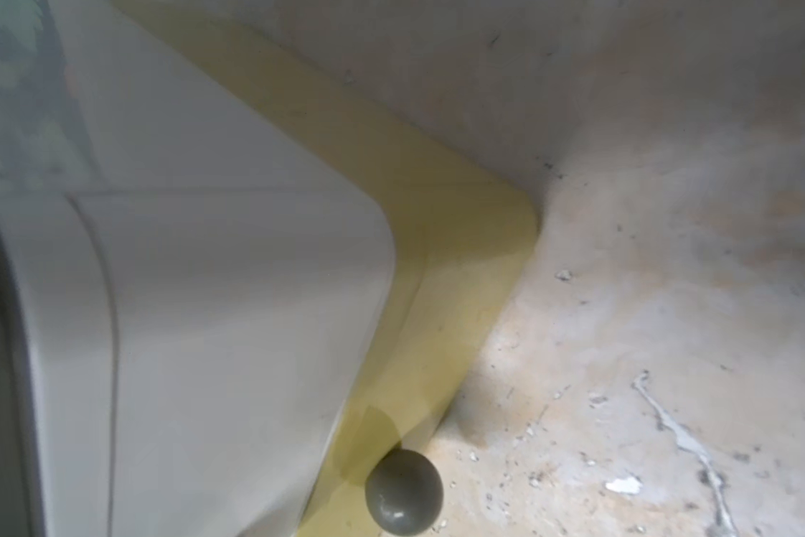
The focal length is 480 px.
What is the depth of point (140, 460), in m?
0.08
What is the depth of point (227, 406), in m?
0.09
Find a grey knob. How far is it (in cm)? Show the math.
Location: (402, 482)
Edge pixels: (376, 522), (433, 465)
Apparent span = sqrt((433 - 376)^2 + (522 - 465)^2) = 81 px
Physical span ≈ 2.7 cm
Distance from the camera = focal length * physical span / apparent span = 480 * 2.7 / 81 = 16.0 cm
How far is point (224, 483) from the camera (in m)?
0.11
